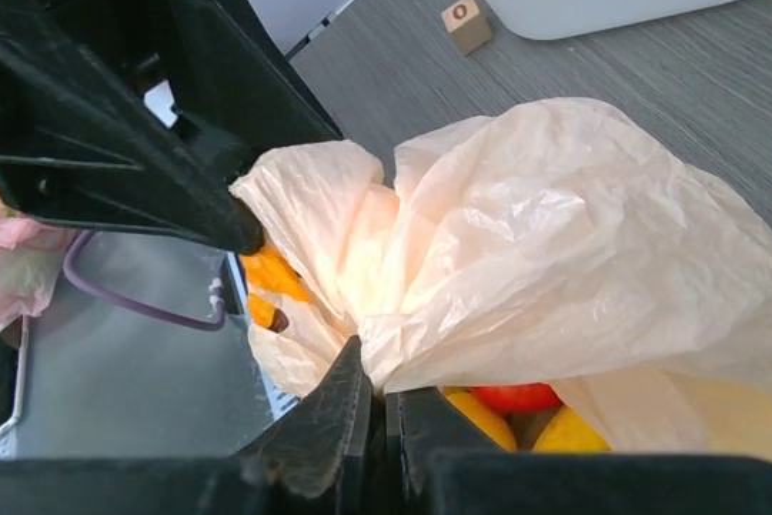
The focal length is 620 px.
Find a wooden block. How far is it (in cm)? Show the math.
Pixel: (465, 22)
Edge pixels: (454, 4), (480, 46)
Span in pixels = sqrt((480 - 454)^2 + (46 - 4)^2) = 49 px
Real span: about 4.1 cm
Distance from the camera = focal length * real span / span in pixels = 620 * 4.1 / 49 = 51.9 cm
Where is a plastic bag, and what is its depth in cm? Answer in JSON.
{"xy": [558, 261], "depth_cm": 11.5}
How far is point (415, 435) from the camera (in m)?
0.09
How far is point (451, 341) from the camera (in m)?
0.11
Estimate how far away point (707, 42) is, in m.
0.41
